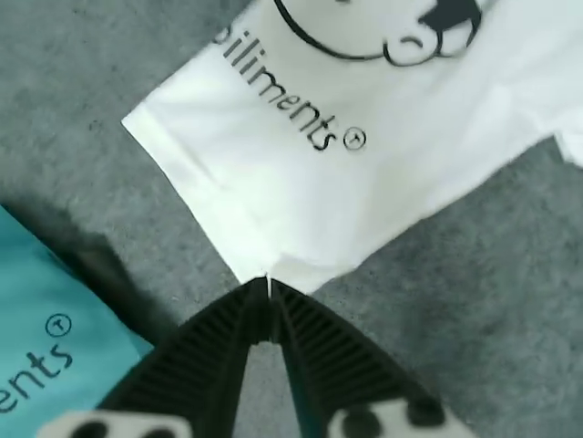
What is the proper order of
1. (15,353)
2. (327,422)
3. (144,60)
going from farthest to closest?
(144,60) > (15,353) > (327,422)

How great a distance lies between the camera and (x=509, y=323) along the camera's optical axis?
238 mm

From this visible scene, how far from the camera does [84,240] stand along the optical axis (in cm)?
24.6

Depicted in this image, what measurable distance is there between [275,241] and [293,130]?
64mm

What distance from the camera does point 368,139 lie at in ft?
0.734

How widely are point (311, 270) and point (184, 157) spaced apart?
3.85 inches

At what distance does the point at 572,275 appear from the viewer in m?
0.230

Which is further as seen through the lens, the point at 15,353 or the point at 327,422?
the point at 15,353

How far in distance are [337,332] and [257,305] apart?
0.026 metres

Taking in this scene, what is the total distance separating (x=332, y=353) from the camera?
0.315 feet

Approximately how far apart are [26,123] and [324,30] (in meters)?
0.176

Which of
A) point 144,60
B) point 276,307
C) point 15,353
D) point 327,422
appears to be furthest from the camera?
point 144,60

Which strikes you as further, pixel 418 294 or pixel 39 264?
pixel 418 294

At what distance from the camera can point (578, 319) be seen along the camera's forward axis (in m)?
0.235

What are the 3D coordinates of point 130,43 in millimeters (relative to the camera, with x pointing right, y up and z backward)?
(-86, 96, -224)

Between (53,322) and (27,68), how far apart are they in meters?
0.141

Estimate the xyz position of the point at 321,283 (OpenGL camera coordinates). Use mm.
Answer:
(18, -37, -242)

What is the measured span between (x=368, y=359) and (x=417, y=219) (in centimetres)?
15.1

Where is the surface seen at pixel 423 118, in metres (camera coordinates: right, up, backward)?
(0.071, 0.054, -0.220)

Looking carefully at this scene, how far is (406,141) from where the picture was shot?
0.731ft

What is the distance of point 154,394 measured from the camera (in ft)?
0.274

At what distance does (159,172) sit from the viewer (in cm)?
23.6
